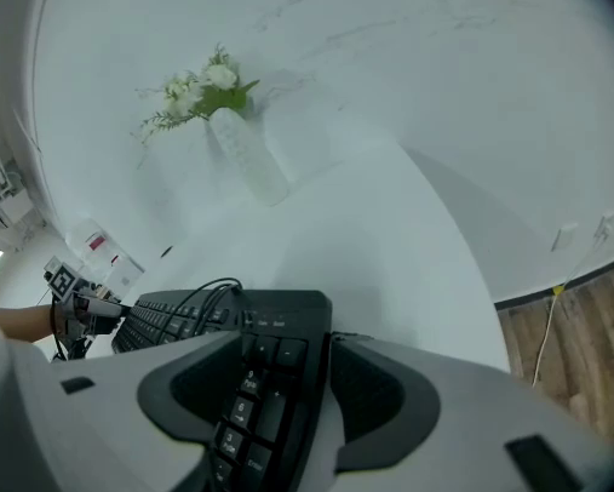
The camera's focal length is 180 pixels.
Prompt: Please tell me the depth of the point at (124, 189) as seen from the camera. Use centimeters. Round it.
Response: Roughly 55 cm from the viewpoint.

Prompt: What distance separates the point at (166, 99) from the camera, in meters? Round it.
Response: Approximately 0.20 m.

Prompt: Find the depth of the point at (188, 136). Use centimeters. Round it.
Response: 36 cm.

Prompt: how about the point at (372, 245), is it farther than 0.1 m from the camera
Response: yes

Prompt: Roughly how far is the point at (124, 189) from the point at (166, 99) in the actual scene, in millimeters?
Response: About 663 mm.

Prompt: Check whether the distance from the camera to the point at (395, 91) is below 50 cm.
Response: yes

